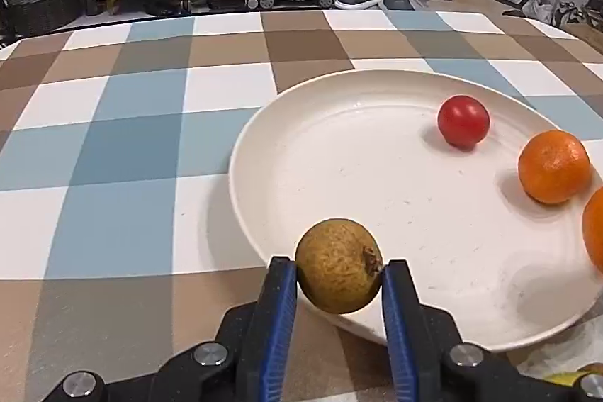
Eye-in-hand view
the red tomato physical width ... 0.037 m.
closest between the checked tablecloth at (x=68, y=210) and the small brown fruit ... The small brown fruit.
straight-line distance the red tomato at (x=463, y=120) to the checked tablecloth ... 0.259 m.
the white plate at (x=323, y=168) to the small brown fruit at (x=339, y=265) dist ... 0.150 m.
